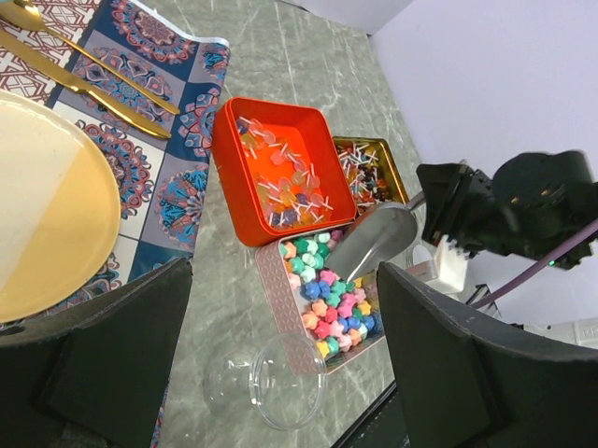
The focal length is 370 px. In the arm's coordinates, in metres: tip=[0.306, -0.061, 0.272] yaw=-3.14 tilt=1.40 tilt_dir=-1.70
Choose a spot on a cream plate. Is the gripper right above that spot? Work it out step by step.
Cream plate: pixel (59, 190)
Where the gripper would land: (110, 344)
Offset right in the image: about -0.079 m
Offset up in the image: about 0.126 m
Image right, in the arm's axes = (cos(yaw), sin(yaw)) = (cos(-3.14), sin(-3.14)) = (-1.000, -0.002)
Image up, in the arm's axes = (-sin(yaw), cos(yaw)) = (0.002, -1.000)
Move = offset right * image right + offset up * image up = -0.079 * (-1.000, -0.002) + 0.126 * (0.002, -1.000) = (0.079, -0.126) m
Goal = tip + move = (0.306, -0.061) + (0.079, -0.126) = (0.385, -0.187) m
Distance to move = sqrt(0.079^2 + (-0.126)^2) = 0.149 m
Lined up (within 0.02 m)? 0.149 >= 0.02, so no
